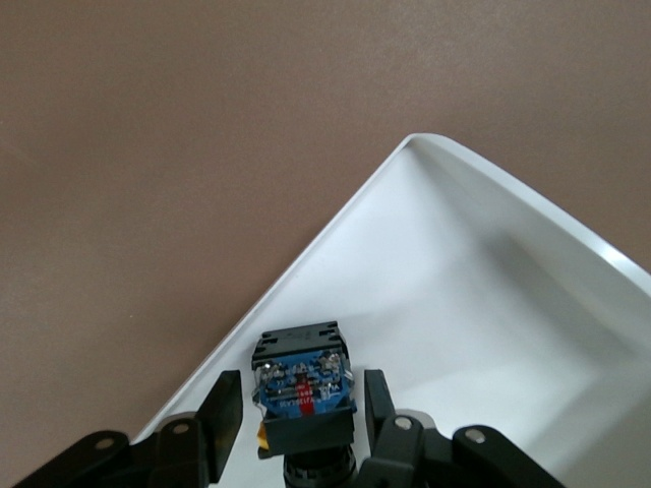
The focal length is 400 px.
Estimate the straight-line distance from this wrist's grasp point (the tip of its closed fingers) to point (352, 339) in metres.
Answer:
0.03

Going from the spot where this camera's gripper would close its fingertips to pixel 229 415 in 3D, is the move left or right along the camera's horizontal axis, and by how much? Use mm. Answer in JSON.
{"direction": "left", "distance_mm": 24}

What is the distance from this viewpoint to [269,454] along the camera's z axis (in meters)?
0.14

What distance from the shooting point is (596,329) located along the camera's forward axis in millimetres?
160

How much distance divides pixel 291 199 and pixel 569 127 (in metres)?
0.17

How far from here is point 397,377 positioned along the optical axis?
0.18 meters

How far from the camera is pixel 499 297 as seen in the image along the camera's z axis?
0.17 metres

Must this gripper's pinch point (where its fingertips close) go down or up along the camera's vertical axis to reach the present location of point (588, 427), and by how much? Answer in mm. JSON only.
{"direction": "down", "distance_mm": 20}

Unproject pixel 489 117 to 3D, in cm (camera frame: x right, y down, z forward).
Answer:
(9.6, -7.6, 23.3)

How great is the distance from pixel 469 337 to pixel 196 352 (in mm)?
165

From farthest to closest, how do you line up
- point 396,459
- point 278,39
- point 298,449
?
point 278,39 > point 298,449 > point 396,459

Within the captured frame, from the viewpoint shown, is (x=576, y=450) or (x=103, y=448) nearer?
(x=103, y=448)

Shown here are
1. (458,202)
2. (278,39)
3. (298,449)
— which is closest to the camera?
(298,449)

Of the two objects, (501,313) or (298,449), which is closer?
(298,449)

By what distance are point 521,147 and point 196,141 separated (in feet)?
0.64

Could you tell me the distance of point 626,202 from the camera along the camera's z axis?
243 mm

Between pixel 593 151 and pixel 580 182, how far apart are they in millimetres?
20

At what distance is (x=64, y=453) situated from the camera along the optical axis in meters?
0.10

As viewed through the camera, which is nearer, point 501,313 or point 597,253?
point 597,253

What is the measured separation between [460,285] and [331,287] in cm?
5.8

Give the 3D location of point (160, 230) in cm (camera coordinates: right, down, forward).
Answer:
(-10.1, -0.9, 23.7)

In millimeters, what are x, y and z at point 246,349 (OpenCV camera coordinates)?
(-35, 45, 169)

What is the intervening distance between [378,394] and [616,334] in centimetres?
10.4

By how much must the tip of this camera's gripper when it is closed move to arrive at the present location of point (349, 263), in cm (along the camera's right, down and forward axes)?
(2.0, -5.2, 0.6)

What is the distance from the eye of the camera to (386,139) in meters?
0.23

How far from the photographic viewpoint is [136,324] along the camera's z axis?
0.806 ft

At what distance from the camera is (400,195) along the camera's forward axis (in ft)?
0.54
